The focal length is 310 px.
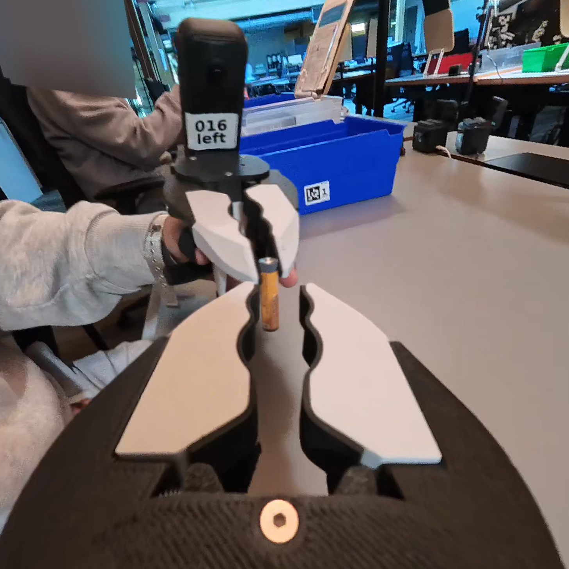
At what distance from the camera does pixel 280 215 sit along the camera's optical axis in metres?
0.202

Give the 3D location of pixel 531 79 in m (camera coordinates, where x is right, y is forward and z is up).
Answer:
(1.229, 1.657, 1.013)

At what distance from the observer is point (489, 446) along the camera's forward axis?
0.214ft

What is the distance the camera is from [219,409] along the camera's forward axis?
7.1cm

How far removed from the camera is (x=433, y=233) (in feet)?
1.347

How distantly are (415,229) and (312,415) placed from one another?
40.2cm

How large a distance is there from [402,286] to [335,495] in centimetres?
29.5

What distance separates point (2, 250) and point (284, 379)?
0.286 metres

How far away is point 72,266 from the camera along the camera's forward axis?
30.2 centimetres

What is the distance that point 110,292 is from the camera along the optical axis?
1.082 feet

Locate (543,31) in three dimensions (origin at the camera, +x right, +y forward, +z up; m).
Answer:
(1.761, 2.286, 1.711)

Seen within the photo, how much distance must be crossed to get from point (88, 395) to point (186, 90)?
0.322 metres

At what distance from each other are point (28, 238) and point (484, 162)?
0.718m

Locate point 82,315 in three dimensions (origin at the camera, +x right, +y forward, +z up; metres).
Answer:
(-0.217, 0.332, -0.035)

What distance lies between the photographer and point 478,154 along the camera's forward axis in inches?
25.96

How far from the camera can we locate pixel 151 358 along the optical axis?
86mm

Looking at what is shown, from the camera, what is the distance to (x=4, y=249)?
29.1 cm

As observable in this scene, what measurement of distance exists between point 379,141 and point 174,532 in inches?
20.47
